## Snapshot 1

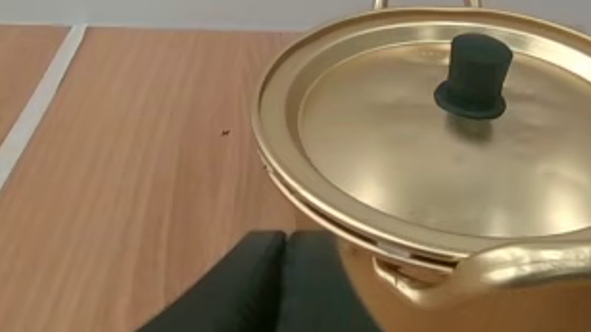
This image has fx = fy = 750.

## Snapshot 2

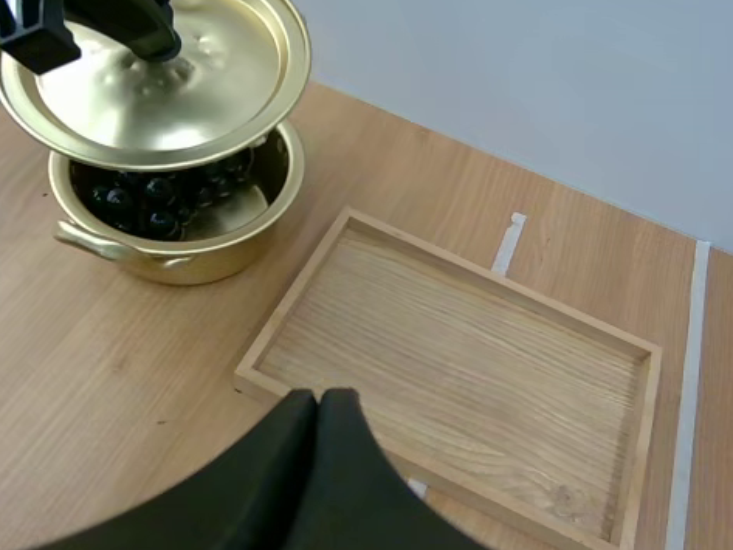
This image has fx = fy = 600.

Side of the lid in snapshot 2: left.
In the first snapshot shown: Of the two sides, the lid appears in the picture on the right.
